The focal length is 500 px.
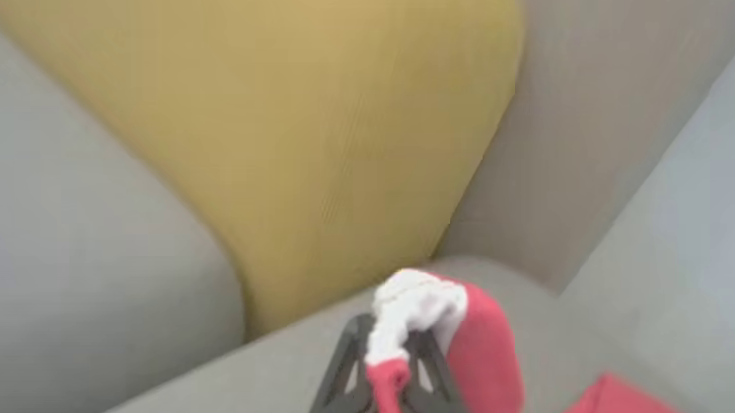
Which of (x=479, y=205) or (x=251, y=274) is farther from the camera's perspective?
(x=479, y=205)

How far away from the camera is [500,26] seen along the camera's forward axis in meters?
0.556

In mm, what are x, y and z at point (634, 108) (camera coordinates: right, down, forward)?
(321, -117, 605)

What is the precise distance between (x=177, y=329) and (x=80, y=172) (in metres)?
0.211

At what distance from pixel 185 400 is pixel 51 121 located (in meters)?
0.445

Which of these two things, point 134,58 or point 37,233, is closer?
point 37,233

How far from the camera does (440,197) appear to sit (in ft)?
2.099

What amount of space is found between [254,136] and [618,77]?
0.433m

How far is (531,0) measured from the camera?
666 millimetres

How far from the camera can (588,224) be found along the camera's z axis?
0.661 metres

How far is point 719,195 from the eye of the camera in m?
0.789

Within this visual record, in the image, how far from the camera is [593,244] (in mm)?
685

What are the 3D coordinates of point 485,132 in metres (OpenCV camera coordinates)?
(0.148, -0.092, 0.638)

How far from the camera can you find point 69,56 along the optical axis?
2.620 feet

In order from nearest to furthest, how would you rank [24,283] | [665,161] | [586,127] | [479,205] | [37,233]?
1. [24,283]
2. [37,233]
3. [586,127]
4. [479,205]
5. [665,161]

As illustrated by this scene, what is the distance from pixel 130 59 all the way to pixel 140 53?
2.6 cm

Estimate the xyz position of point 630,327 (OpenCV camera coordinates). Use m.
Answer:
(0.507, 0.231, 0.911)

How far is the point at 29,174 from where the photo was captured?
1.694ft

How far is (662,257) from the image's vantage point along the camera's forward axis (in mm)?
858

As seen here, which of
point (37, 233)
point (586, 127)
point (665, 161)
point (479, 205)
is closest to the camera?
point (37, 233)

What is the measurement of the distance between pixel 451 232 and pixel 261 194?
347 millimetres

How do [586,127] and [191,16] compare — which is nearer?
[191,16]

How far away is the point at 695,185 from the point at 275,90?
0.704m
